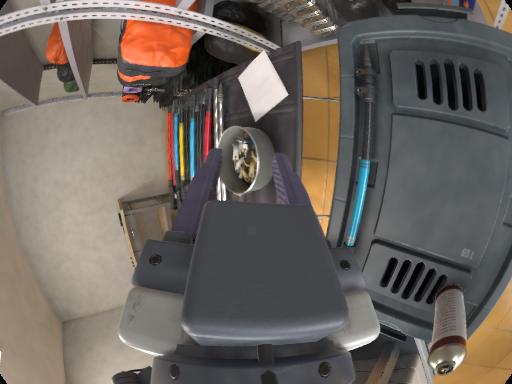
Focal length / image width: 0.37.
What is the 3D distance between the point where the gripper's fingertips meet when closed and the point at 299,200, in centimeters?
7.5

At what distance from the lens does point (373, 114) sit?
299mm

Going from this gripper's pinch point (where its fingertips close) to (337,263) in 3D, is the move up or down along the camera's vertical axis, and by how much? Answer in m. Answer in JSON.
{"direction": "down", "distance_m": 0.056}

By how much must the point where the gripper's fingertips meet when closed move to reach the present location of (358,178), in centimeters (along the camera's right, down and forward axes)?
(22.1, 0.1, 18.8)

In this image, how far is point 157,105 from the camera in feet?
7.687

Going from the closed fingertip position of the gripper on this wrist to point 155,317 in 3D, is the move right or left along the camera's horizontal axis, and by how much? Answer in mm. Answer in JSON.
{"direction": "left", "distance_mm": 20}

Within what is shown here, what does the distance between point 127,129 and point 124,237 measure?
5.234 feet

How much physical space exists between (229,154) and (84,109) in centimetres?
265.8

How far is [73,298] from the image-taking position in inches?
66.19

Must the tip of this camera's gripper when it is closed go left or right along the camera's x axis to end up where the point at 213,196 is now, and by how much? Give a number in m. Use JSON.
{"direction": "left", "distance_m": 0.020}

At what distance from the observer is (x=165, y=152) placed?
102.37 inches

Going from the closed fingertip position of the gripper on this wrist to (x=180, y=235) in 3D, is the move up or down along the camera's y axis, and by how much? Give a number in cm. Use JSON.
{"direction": "down", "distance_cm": 4.8}

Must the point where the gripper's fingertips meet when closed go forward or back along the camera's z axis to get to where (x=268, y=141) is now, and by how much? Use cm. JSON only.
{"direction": "forward", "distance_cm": 22.6}

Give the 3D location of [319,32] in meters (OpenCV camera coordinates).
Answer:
(0.267, -0.670, 0.565)

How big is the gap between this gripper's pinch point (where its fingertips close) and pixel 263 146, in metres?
0.221

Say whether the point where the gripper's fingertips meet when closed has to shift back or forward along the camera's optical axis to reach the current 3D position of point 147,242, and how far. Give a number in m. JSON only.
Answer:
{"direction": "back", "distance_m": 0.106}

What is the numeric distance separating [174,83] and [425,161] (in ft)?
3.796

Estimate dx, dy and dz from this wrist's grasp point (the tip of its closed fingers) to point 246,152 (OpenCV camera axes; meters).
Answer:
(-0.015, -0.066, 0.283)

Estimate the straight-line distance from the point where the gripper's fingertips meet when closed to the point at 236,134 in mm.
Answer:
317

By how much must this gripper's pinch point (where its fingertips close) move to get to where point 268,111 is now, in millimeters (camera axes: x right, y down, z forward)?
(35, -151, 232)
